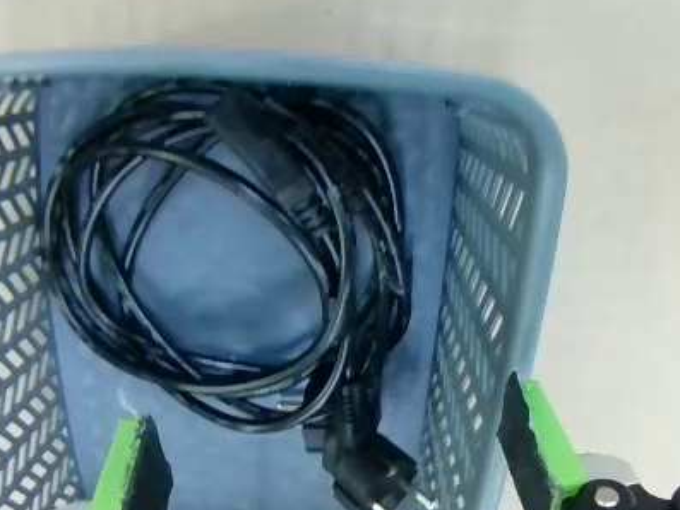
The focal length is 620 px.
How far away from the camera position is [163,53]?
0.472ft

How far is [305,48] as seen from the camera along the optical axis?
0.261 metres

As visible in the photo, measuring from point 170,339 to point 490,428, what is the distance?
186mm

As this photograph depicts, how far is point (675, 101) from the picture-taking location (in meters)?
0.254

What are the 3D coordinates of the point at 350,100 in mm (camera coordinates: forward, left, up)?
(264, -4, 67)

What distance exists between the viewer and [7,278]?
10.40 inches

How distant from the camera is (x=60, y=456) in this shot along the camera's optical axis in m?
0.327

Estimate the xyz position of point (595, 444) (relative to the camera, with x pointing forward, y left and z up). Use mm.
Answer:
(318, -143, -106)

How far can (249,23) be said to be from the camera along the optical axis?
0.848 ft

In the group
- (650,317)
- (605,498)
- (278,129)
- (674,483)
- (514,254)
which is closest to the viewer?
(605,498)

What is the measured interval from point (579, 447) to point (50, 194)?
1.011ft

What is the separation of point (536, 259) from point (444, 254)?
130 millimetres

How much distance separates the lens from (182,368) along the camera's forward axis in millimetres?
292

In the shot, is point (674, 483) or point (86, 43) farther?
point (674, 483)

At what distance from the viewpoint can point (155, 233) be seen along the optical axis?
291 millimetres

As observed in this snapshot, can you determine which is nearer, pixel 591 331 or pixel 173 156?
pixel 173 156

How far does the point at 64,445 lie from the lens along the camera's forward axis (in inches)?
13.01

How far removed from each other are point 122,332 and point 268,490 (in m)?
0.126

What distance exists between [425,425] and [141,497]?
219mm

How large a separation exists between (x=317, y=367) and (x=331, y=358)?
1.0cm

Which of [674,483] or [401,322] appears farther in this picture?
[674,483]

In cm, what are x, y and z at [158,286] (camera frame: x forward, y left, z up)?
(30.1, 9.0, -1.6)

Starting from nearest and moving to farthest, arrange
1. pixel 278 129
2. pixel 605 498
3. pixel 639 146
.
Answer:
1. pixel 605 498
2. pixel 278 129
3. pixel 639 146
